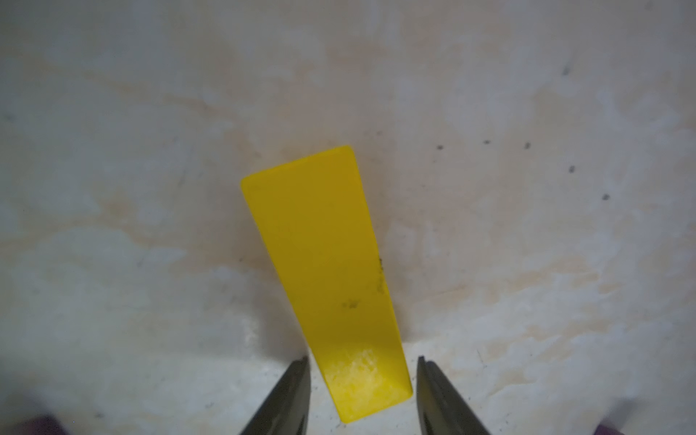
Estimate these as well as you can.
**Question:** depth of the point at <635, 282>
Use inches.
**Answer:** 4.5 in

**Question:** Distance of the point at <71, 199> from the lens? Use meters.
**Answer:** 0.063 m

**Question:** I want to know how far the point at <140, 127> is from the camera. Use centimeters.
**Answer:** 6.1 cm

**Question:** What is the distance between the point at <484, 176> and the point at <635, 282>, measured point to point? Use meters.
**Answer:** 0.101 m

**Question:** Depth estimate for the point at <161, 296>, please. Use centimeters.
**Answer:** 7.5 cm

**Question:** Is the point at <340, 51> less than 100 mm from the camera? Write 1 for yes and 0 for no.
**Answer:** 1

